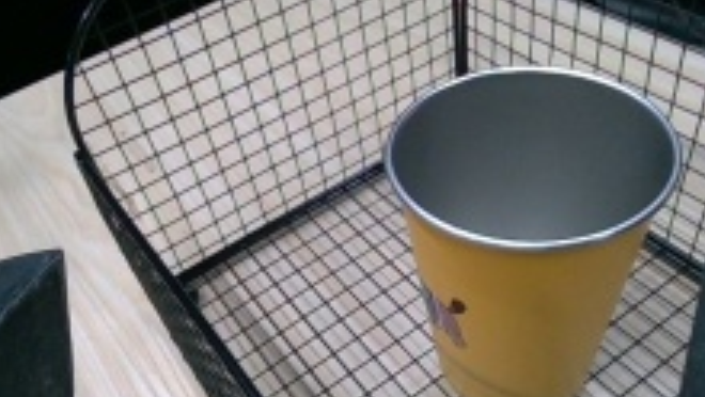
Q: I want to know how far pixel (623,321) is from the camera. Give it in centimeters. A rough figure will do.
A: Roughly 30 centimeters from the viewpoint.
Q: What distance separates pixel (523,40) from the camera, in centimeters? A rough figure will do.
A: Somewhere near 47 centimeters.
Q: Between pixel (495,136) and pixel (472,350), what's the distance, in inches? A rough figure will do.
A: About 3 inches.
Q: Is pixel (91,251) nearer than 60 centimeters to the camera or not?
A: yes
